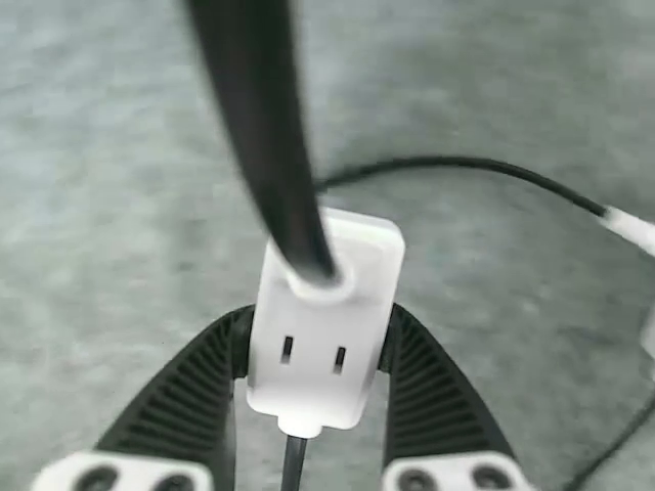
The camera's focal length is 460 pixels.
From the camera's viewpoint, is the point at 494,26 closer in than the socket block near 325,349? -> nope
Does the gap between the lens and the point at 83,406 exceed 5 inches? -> yep
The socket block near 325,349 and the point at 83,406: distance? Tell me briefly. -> Roughly 5.4 inches in a straight line.
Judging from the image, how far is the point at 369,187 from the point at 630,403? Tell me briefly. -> Estimated: 5.4 inches.
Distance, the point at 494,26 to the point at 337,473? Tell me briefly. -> My estimate is 7.3 inches.
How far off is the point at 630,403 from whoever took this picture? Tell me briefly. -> Approximately 7.3 inches.
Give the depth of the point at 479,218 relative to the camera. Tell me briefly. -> It's about 6.8 inches away.
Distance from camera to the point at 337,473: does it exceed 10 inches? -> nope
